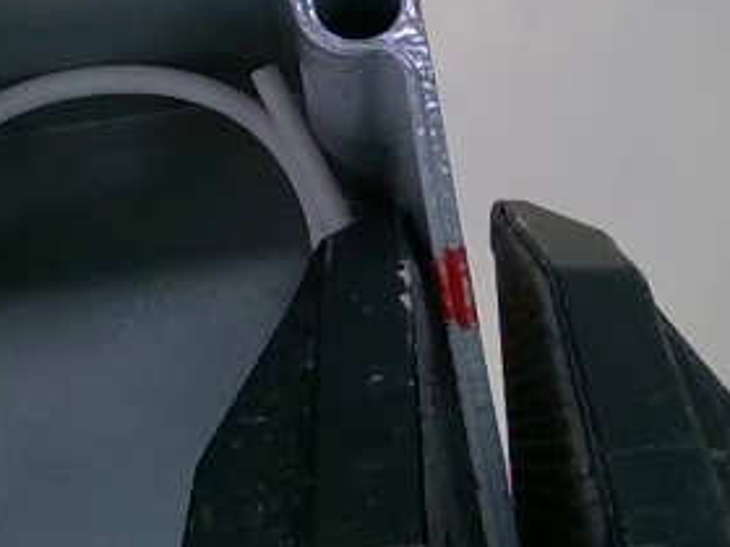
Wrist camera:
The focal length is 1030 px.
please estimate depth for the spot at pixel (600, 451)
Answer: About 2.6 in.
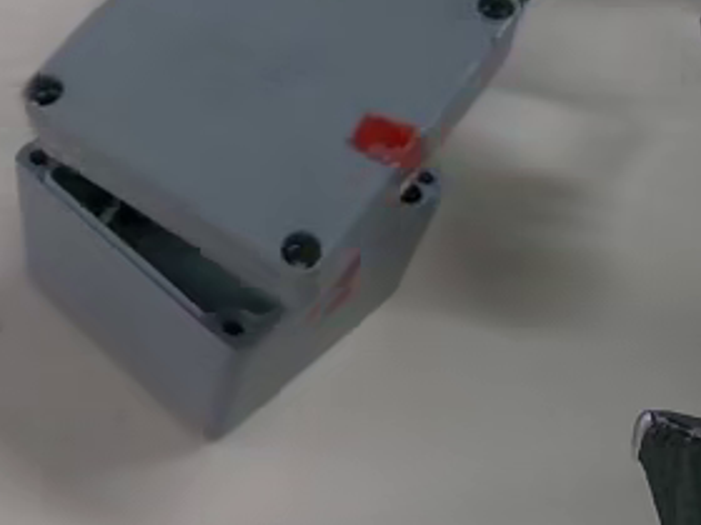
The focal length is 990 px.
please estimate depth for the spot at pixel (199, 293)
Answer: About 8.3 in.
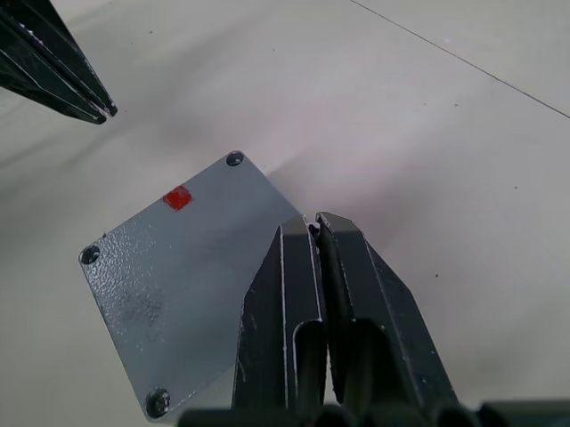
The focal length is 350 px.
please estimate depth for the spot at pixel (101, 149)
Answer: About 9.4 in.
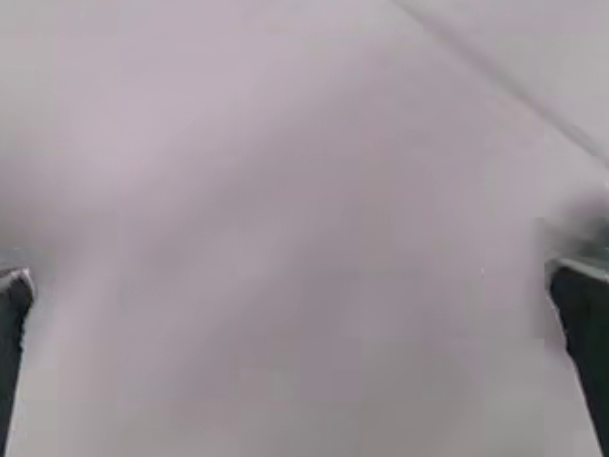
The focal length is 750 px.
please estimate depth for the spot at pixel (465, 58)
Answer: About 9.9 in.
